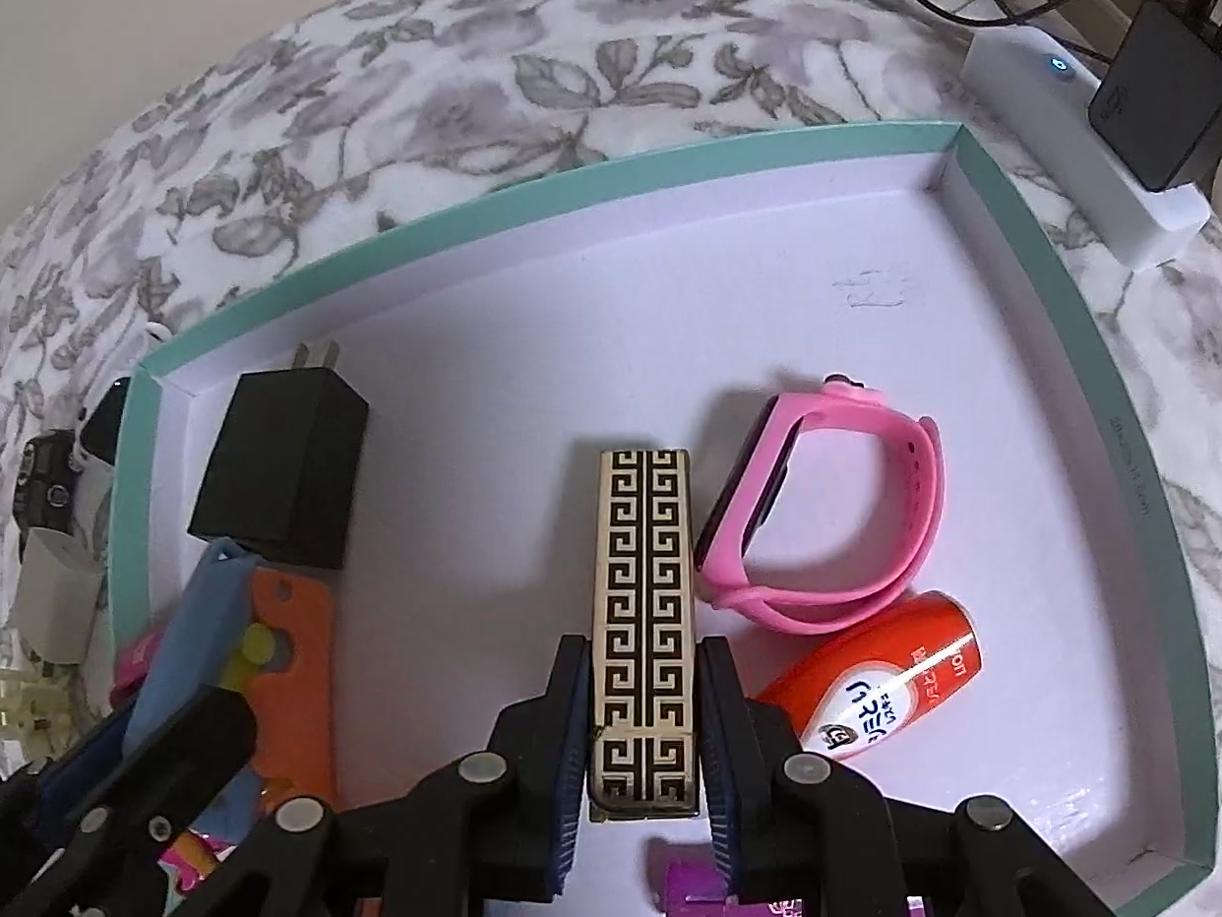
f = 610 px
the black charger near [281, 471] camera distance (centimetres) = 14
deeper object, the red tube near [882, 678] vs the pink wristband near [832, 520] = pink wristband
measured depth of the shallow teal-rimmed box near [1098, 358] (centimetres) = 12
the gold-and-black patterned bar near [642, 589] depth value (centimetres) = 12
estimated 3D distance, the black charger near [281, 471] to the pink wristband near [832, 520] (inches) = 5
